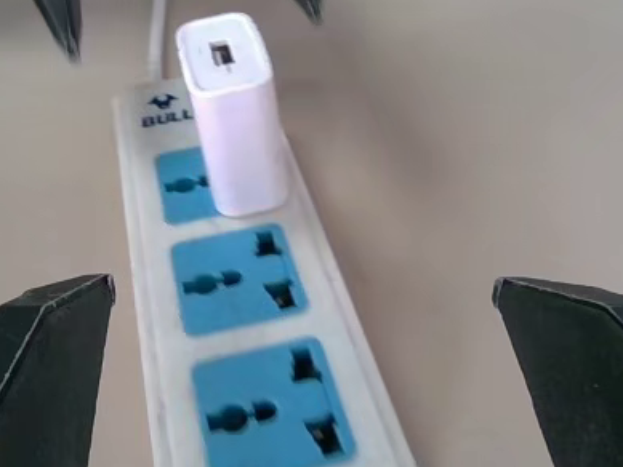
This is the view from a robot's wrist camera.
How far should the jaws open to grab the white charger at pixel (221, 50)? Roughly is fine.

Approximately 1 in.

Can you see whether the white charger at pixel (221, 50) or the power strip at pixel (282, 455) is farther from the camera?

The white charger, by depth.

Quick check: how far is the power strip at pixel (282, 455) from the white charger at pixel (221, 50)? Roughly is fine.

I'd say 4 in.

